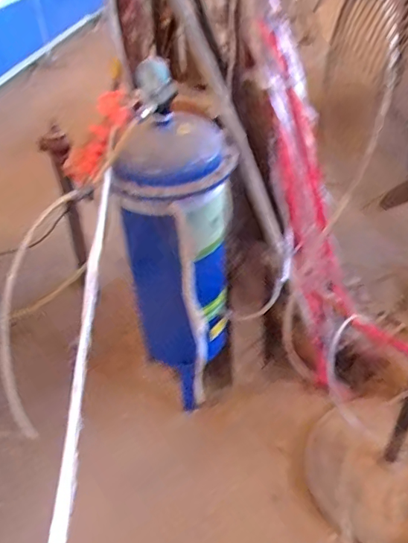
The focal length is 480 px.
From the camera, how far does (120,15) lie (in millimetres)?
1106

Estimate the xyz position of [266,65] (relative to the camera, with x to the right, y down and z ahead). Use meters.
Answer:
(0.151, -0.494, 1.164)

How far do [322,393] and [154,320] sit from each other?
0.57 meters

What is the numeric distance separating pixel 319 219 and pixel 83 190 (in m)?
0.76

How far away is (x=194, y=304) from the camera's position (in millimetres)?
1237

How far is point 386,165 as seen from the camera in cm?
112.9

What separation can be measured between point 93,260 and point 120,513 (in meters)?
0.86

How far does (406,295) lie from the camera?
1769mm

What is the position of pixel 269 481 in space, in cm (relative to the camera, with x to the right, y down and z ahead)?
(18.3, 59.2, 133.5)

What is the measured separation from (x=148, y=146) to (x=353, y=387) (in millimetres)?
1044

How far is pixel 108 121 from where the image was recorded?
1.17m

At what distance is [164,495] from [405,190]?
3.419ft

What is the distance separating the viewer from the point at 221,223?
116.4 centimetres

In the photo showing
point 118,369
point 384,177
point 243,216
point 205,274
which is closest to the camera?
point 384,177

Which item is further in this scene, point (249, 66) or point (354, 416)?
point (354, 416)

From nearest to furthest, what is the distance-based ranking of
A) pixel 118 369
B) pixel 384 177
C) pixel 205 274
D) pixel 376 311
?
pixel 384 177 < pixel 205 274 < pixel 118 369 < pixel 376 311

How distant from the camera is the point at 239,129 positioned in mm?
1223

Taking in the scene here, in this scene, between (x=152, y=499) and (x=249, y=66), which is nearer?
(x=249, y=66)

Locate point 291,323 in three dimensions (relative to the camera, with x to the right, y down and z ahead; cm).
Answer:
(26.1, 15.5, 142.7)

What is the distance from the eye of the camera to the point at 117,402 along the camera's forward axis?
4.992 feet

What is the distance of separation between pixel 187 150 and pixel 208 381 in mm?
848

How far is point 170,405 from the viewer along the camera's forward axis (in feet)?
4.98
